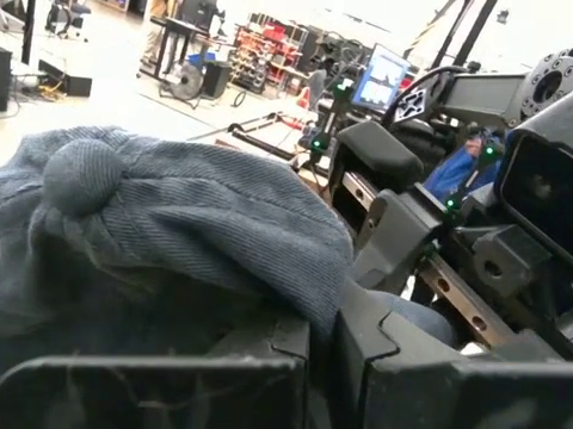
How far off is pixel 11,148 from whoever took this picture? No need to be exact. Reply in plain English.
Maybe 9 feet.
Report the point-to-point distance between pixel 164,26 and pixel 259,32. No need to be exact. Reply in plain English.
Roughly 4 feet.
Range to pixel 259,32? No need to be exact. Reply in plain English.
17 feet.
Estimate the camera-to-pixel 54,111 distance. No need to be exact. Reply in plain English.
12 feet from the camera.
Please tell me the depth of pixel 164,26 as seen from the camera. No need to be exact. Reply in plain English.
Looks like 17 feet.
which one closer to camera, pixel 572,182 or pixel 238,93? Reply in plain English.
Pixel 572,182 is closer.
